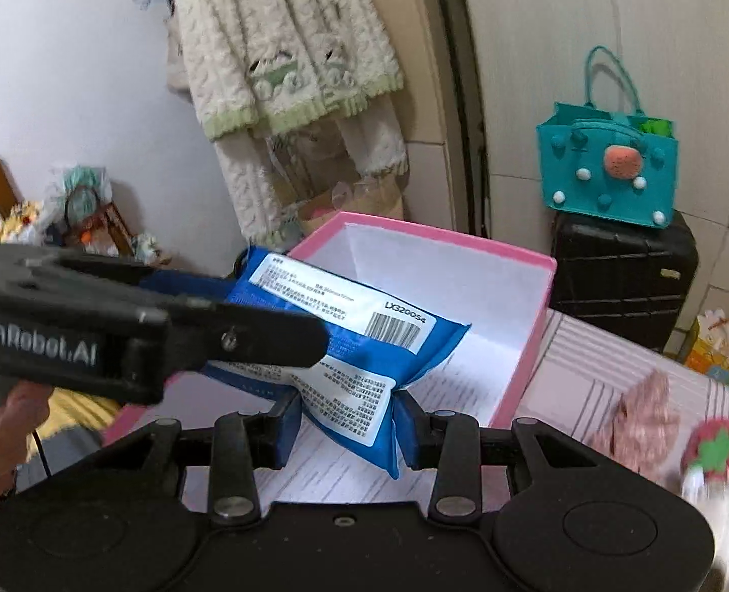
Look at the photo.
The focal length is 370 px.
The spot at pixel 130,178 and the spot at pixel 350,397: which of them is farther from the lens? The spot at pixel 130,178.
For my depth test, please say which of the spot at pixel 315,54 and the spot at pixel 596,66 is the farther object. The spot at pixel 315,54.
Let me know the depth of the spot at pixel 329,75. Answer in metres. Roughly 0.824m.
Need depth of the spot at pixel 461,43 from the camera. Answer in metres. Roughly 0.852m.
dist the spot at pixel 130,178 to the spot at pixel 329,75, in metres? Roughly 0.804m.
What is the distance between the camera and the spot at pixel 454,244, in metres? Roughly 0.278m.
